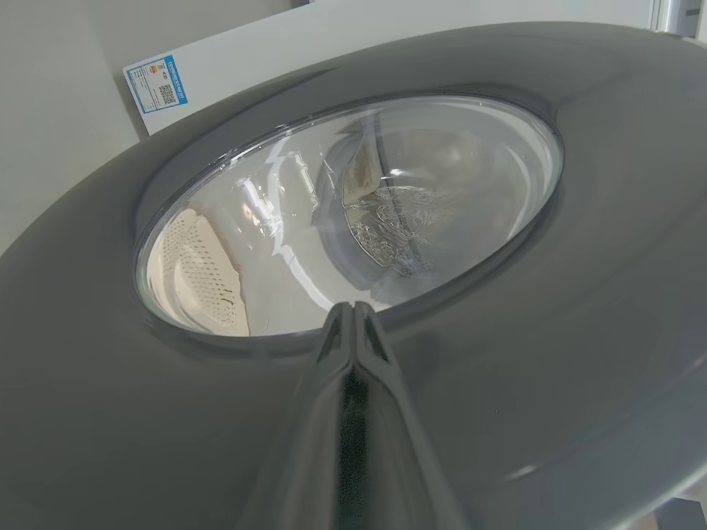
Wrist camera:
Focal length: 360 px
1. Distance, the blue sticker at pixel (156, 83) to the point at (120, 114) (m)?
0.085 m
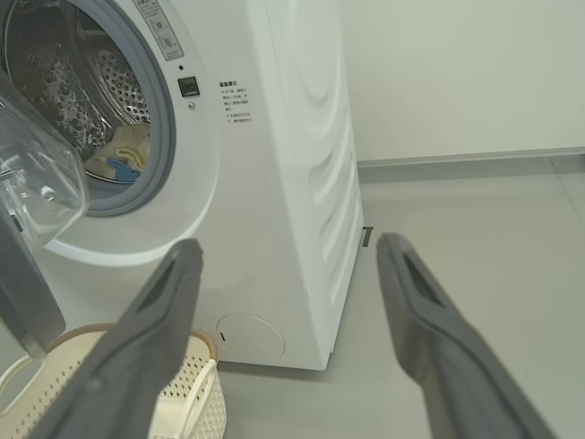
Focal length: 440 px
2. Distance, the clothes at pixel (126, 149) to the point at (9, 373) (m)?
0.366 m
